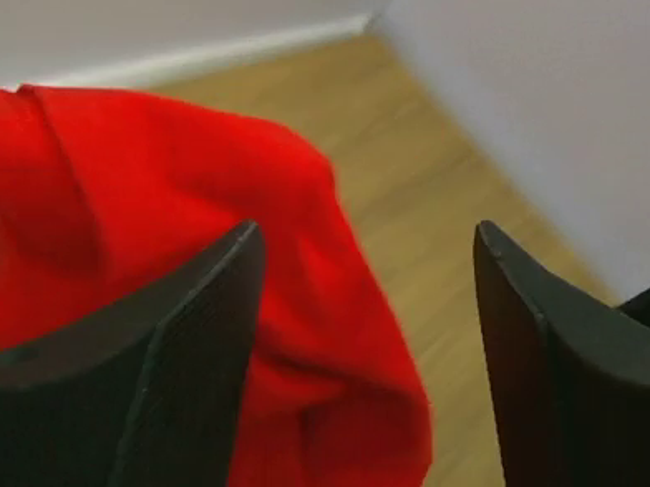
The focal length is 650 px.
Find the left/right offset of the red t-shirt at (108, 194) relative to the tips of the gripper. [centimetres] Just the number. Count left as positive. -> 5.3
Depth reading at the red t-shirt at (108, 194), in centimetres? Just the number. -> 13.6
